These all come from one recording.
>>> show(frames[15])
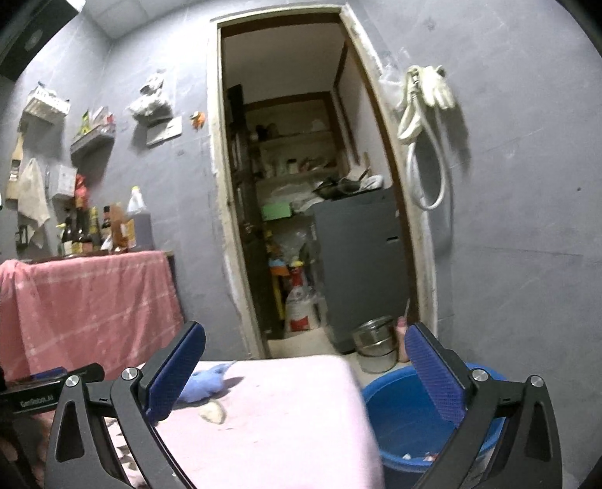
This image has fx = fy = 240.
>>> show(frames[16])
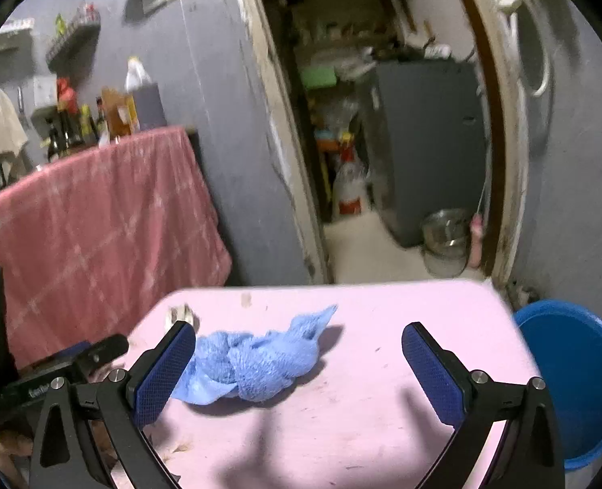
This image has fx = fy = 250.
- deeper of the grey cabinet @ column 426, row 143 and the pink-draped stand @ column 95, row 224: the grey cabinet
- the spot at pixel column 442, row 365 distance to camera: 7 cm
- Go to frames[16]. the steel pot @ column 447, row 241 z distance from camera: 82 cm
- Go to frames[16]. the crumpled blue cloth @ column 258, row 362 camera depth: 16 cm
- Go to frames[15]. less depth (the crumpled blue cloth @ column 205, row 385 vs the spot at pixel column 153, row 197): the crumpled blue cloth @ column 205, row 385
